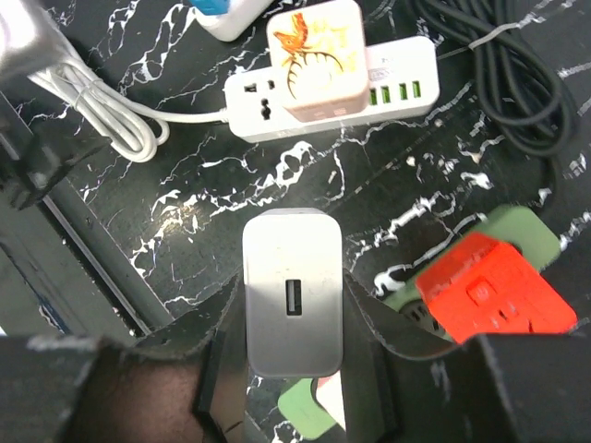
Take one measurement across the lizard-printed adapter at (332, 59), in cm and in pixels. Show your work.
True span ≈ 5.2 cm
Edge pixels: (278, 69), (365, 53)
Span in pixels = sqrt((365 - 278)^2 + (69 - 53)^2) = 88 px
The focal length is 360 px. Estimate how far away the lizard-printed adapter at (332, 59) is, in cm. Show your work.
Depth = focal length * true span / span in pixels = 360 * 5.2 / 88 = 21.3 cm
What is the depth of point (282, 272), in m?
0.116
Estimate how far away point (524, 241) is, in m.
0.253
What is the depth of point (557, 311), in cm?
19.8
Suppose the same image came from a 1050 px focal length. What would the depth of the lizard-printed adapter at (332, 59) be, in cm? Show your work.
Depth = focal length * true span / span in pixels = 1050 * 5.2 / 88 = 62.0 cm
